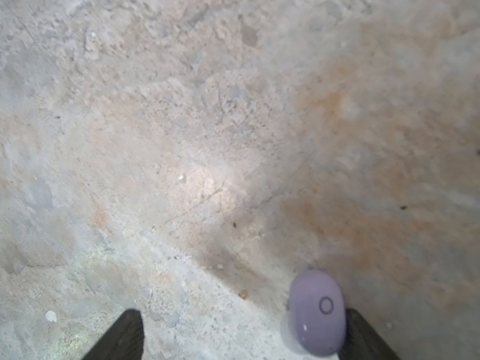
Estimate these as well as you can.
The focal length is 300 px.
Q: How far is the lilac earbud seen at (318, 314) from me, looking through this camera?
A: about 8.7 centimetres
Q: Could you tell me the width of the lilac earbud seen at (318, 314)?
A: about 1.6 centimetres
